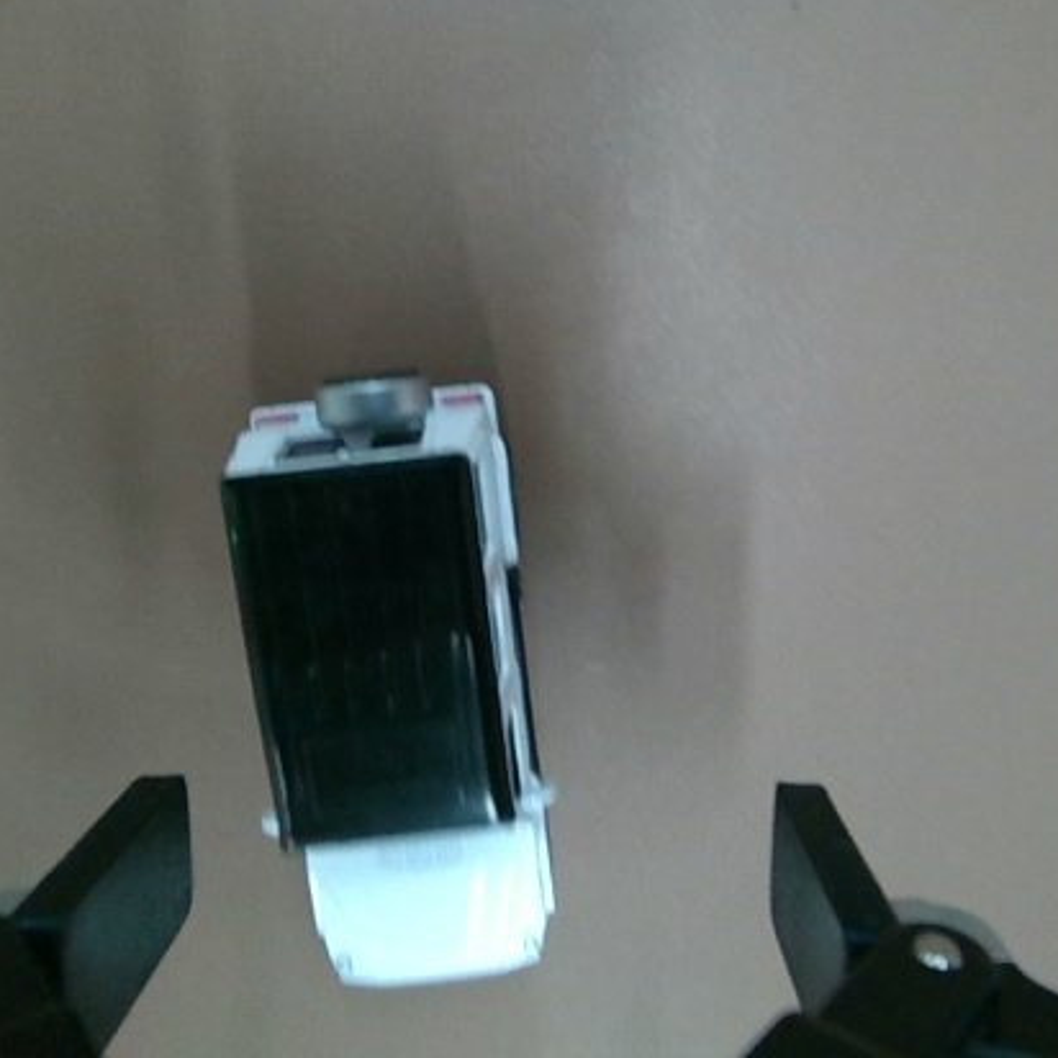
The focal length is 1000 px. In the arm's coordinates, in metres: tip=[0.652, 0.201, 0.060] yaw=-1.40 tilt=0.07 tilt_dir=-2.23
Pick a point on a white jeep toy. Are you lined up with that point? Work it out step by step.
White jeep toy: pixel (389, 686)
Spot straight below the gripper: (490, 759)
Gap right in the picture ≈ -0.018 m
Gap up in the picture ≈ 0.014 m
Picture right, in the arm's axes = (cos(yaw), sin(yaw)) = (cos(-1.40), sin(-1.40)) = (0.170, -0.985)
Picture up, in the arm's axes = (-sin(yaw), cos(yaw)) = (0.985, 0.170)
Move = gap right * picture right + gap up * picture up = -0.018 * (0.170, -0.985) + 0.014 * (0.985, 0.170) = (0.011, 0.020) m
Target = tip + move = (0.652, 0.201) + (0.011, 0.020) = (0.663, 0.221) m
Distance to move = sqrt(0.011^2 + 0.020^2) = 0.023 m
Lined up (within 0.02 m)? 0.023 >= 0.02, so no
